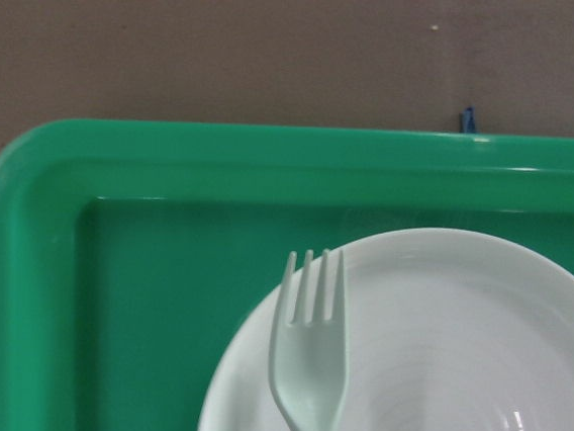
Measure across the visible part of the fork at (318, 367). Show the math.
True size ≈ 2.5 cm
Edges: (268, 367), (348, 367)
Size in pixels = 348 − 268 = 80 px
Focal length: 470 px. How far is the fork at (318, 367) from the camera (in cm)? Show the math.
Distance from the camera = focal length × true size ÷ size in pixels = 470 × 2.5 ÷ 80 = 14.7 cm
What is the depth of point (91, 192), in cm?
18.8
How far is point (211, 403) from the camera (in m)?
0.176
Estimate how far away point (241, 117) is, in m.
0.208
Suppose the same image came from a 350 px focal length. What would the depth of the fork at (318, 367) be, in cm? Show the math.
Distance from the camera = focal length × true size ÷ size in pixels = 350 × 2.5 ÷ 80 = 10.9 cm
